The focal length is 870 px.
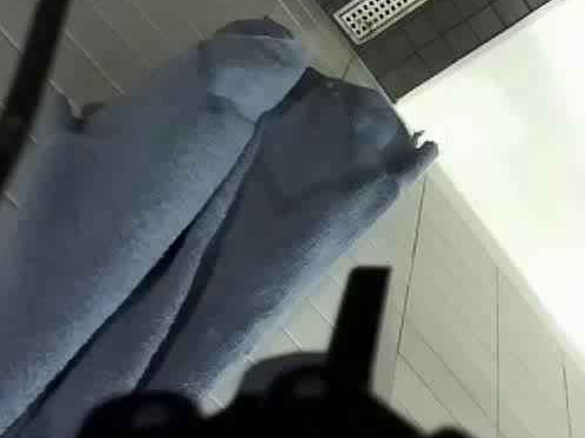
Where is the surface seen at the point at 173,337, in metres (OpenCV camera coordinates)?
(-0.075, 0.078, 0.601)

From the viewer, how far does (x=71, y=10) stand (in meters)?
0.925

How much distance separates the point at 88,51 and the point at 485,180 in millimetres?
902

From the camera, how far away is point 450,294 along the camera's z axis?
1.327m

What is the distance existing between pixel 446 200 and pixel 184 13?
2.040 feet

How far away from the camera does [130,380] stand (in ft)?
1.758

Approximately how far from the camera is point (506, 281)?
158.8cm

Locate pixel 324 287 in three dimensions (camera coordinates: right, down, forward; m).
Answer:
(0.039, 0.080, 1.023)

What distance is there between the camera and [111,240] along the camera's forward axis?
58.4cm

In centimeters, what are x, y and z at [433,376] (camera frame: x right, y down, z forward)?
(18.5, 20.8, 113.3)

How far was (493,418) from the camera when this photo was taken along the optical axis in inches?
48.22

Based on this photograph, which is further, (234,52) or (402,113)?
(402,113)

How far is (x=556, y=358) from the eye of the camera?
1605mm

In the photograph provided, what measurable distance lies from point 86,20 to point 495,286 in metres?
0.882

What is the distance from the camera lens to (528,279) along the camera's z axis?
168.4 centimetres

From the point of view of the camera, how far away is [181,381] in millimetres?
569

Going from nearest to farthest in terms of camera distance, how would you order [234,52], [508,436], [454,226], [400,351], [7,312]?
[7,312] < [234,52] < [400,351] < [508,436] < [454,226]

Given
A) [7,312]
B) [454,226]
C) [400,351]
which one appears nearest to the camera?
[7,312]

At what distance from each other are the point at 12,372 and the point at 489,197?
1248 mm

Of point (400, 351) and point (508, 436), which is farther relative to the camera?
point (508, 436)

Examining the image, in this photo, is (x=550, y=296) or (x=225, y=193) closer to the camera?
(x=225, y=193)

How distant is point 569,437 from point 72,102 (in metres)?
1.026

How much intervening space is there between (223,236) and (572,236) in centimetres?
109.6
